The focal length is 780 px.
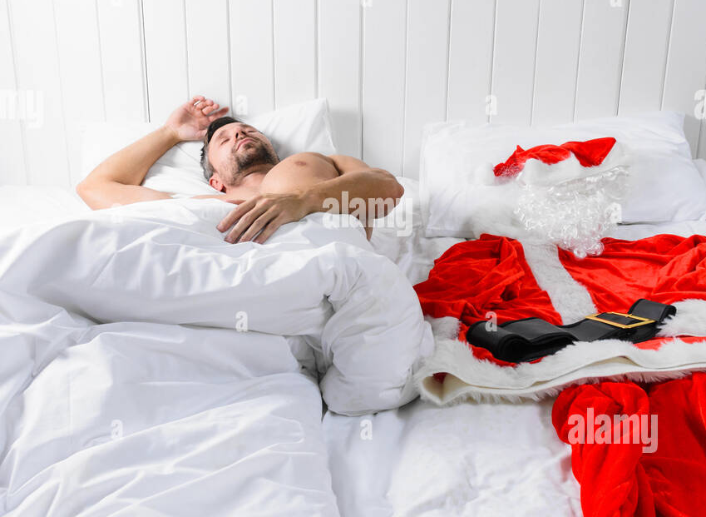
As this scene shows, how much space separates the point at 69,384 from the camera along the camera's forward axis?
121 cm

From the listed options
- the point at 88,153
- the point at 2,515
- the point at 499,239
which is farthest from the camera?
the point at 88,153

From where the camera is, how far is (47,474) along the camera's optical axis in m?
1.09

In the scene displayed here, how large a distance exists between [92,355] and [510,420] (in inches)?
28.0

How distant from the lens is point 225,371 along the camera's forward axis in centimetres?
134

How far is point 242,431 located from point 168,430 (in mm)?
108

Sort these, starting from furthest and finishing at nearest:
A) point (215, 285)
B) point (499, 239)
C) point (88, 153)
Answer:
1. point (88, 153)
2. point (499, 239)
3. point (215, 285)

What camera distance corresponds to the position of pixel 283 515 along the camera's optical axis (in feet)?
3.39

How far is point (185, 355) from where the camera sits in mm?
1315

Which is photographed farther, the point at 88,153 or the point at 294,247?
the point at 88,153

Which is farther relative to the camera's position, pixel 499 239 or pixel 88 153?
pixel 88 153

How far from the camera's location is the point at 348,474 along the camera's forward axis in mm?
1250

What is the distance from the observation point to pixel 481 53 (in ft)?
8.04

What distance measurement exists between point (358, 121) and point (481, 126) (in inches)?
15.7

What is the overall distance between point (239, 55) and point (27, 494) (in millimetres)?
1705

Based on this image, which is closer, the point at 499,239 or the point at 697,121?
the point at 499,239

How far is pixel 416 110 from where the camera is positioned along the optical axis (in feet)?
8.25

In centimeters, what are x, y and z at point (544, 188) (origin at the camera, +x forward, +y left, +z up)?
(211, -52, 19)

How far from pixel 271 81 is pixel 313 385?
4.40ft

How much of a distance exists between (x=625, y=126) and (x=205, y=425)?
173 centimetres

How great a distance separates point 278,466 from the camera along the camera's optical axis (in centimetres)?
113

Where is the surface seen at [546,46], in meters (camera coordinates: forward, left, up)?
(2.44, -0.61, 0.66)

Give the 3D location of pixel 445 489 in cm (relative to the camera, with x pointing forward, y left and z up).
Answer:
(117, -14, -34)
